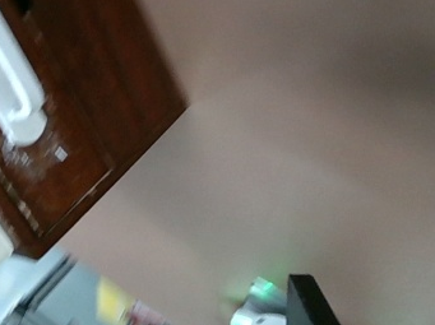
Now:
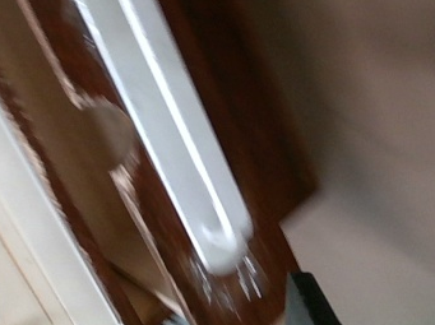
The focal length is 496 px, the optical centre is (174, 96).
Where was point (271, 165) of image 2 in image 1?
[139, 76]
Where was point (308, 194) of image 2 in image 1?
[174, 104]
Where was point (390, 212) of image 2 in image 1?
[248, 102]
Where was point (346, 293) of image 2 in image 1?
[213, 201]
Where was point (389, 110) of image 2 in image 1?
[242, 0]
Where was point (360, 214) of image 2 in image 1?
[221, 114]
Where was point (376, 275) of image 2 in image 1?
[239, 172]
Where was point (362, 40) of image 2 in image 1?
out of view
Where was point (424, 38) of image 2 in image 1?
out of view
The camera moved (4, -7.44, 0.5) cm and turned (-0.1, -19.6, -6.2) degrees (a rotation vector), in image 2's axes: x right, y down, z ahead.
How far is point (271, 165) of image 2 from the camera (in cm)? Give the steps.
In image 1: (139, 76)
Lens distortion: small
With the camera's turn undone = (139, 76) rotated by (0.1, 19.6, 6.2) degrees = (314, 80)
Disparity in y = 80 - 165 = -85 px
Pixels from centre = 80 - 96 = -16 px
Depth = (focal length · move down - pixels from centre · move ahead) / disparity = (496 · (-7.44) - (-16) · 0.5) / (-85) = (-3690.24 - (-8)) / (-85) = -3682.24 / (-85) = 43.3 cm
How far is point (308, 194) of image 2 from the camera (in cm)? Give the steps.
In image 1: (174, 104)
Lens distortion: small
With the camera's turn undone = (174, 104) rotated by (0.1, 19.6, 6.2) degrees = (349, 113)
Disparity in y = 113 - 194 = -81 px
Pixels from centre = 113 - 96 = 17 px
Depth = (focal length · move down - pixels from centre · move ahead) / disparity = (496 · (-7.44) - 17 · 0.5) / (-81) = (-3690.24 - 8.5) / (-81) = -3698.74 / (-81) = 45.7 cm
